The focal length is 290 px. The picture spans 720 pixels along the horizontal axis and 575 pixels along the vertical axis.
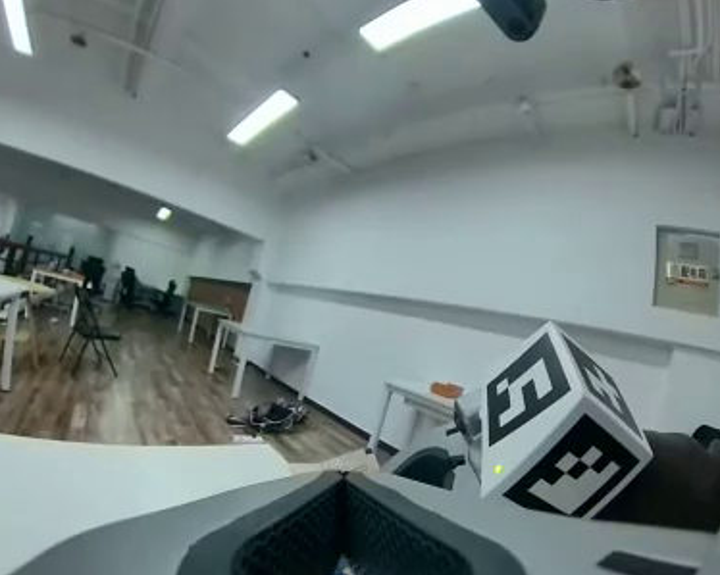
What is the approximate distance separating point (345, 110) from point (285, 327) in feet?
9.191

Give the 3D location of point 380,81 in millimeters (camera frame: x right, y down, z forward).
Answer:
(202, -1888, 2451)

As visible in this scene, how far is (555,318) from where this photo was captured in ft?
5.896

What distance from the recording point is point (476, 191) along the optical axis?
247.4 centimetres

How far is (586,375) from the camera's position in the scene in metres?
0.110

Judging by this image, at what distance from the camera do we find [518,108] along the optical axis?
188.4 cm

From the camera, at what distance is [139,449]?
328mm

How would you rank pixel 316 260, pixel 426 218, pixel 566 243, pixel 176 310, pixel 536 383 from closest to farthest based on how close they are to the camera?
pixel 536 383, pixel 566 243, pixel 426 218, pixel 316 260, pixel 176 310

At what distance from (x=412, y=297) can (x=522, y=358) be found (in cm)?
251.5

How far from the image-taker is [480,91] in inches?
85.48

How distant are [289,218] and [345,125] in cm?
179.2

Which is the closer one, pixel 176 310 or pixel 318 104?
pixel 318 104

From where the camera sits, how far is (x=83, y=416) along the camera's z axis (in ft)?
4.225

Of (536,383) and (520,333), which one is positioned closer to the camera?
(536,383)

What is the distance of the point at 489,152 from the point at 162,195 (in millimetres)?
3900

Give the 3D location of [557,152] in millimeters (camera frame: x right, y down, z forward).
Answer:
(1567, -1113, 2057)

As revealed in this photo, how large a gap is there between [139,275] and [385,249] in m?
5.207

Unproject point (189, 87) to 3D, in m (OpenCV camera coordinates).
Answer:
(-1.989, -2.508, 2.935)

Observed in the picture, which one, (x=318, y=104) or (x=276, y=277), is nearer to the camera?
(x=318, y=104)

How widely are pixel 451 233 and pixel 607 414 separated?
259.6cm

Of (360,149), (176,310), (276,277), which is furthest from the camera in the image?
(176,310)

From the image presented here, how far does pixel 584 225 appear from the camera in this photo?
181.3 centimetres

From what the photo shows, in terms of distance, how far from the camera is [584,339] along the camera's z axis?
1702mm
